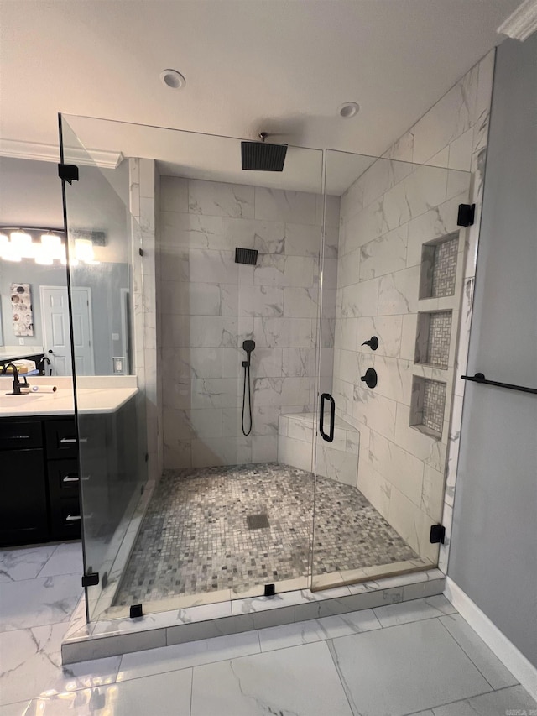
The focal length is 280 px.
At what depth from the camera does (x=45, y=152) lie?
193 centimetres

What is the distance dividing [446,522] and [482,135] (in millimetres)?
1913

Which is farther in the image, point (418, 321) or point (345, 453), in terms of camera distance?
point (345, 453)

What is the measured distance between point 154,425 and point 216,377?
2.14ft

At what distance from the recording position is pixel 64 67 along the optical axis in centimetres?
136

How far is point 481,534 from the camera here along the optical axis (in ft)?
4.30

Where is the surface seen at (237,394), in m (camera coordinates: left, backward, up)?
(0.30, -2.66, -0.34)

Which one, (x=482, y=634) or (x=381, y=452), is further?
(x=381, y=452)

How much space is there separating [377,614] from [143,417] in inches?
77.1

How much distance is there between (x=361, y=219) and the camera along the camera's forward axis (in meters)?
2.25

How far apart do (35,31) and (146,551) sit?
2.61 metres

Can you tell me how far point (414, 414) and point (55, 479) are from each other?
227 centimetres

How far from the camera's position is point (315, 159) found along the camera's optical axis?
6.63 feet

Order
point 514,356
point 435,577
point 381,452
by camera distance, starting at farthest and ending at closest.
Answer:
point 381,452
point 435,577
point 514,356

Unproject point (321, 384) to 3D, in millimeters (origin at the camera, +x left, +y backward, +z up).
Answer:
(-446, -2357, -218)

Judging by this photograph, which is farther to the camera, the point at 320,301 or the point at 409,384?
the point at 320,301

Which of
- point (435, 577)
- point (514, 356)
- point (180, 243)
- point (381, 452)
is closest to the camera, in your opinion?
point (514, 356)

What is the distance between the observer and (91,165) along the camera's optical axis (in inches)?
62.3

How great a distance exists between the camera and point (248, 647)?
1.23 meters

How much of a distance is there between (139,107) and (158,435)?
2.27 m

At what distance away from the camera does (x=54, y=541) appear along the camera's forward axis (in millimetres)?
1829

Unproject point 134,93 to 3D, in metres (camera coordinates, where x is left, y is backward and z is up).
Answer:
(0.72, -1.52, 1.43)

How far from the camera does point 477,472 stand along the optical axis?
1334mm
